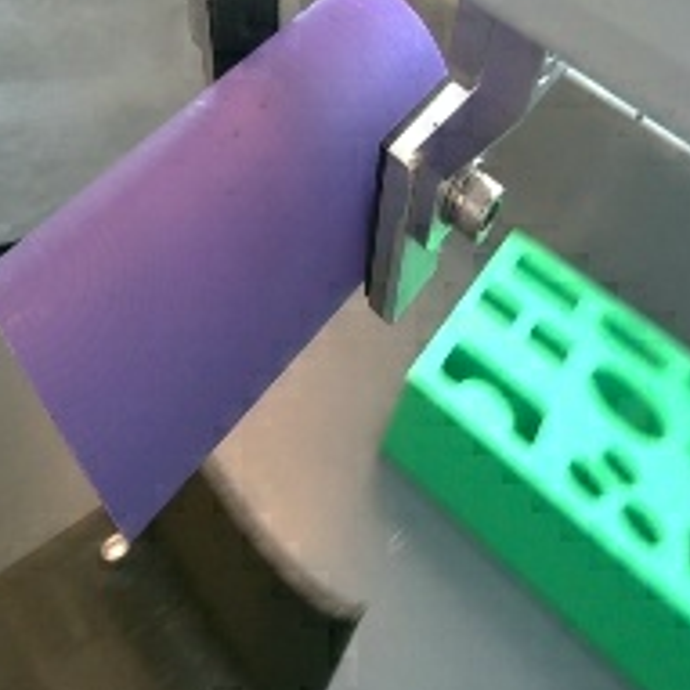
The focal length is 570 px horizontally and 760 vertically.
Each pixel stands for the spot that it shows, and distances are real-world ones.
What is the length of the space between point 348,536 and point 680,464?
0.219 metres

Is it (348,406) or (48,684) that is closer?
(48,684)

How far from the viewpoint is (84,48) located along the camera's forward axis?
39.5cm

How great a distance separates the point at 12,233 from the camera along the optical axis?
34.6 centimetres

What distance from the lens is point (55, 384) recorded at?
9.4cm

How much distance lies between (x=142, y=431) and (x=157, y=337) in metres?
0.014

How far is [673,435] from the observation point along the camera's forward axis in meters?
0.396

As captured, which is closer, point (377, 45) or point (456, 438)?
point (377, 45)

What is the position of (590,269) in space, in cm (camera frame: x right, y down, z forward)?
(22.4, -5.3, 53.9)

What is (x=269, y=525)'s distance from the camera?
0.299m

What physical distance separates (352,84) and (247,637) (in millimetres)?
184

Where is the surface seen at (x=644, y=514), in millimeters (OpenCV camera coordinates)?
(166, 71, 334)

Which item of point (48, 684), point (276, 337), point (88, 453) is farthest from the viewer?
point (48, 684)

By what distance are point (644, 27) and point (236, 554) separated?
0.205m

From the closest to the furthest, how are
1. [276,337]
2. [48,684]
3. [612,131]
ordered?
[276,337], [48,684], [612,131]

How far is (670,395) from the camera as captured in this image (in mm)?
428

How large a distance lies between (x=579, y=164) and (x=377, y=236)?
467mm

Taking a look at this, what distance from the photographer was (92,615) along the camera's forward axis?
0.758ft

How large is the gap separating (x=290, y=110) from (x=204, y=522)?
0.163 meters

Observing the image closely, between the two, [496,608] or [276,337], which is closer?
[276,337]

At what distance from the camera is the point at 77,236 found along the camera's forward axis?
0.336ft

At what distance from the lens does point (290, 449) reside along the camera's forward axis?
0.337 metres

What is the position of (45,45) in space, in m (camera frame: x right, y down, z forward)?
(-0.213, -0.160, 0.373)
